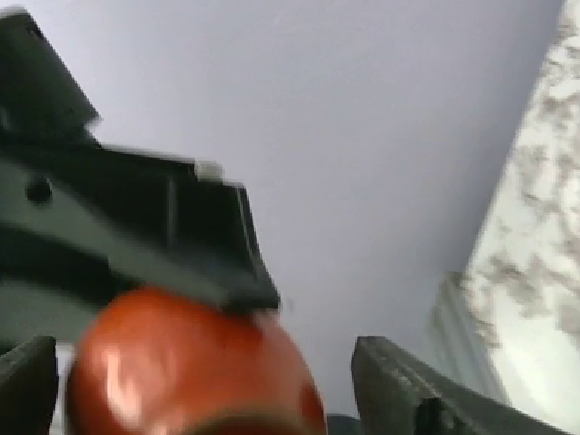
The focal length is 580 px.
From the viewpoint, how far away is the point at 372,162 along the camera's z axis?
1.819 ft

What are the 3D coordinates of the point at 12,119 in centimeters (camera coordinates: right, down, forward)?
(-12.0, -4.3, 24.6)

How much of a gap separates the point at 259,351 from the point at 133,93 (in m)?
0.465

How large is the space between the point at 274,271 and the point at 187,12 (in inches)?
10.20

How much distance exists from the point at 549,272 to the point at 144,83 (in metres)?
0.373

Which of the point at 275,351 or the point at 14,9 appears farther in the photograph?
the point at 14,9

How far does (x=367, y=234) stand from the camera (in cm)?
58.0

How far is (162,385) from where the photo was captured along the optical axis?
0.377 feet

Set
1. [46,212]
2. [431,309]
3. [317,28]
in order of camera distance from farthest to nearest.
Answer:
[431,309] > [317,28] > [46,212]

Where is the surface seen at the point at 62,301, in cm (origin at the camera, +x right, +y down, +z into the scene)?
(-6.6, 2.4, 16.2)

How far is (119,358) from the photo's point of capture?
124mm

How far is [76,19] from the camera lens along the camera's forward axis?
52.2 centimetres

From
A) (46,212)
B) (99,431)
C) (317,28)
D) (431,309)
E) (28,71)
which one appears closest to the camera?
(99,431)

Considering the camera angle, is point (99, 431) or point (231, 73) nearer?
point (99, 431)

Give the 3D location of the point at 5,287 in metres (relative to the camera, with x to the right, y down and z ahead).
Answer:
(-0.086, 0.021, 0.168)

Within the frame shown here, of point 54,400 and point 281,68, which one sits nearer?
point 54,400

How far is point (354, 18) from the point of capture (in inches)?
20.17

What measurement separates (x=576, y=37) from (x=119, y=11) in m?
0.362

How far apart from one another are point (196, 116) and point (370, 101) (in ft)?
0.521

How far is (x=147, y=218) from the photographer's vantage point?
0.188 metres

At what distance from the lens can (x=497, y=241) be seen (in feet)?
1.589

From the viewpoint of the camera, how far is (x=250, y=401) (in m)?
0.111

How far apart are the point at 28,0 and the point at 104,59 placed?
0.268ft
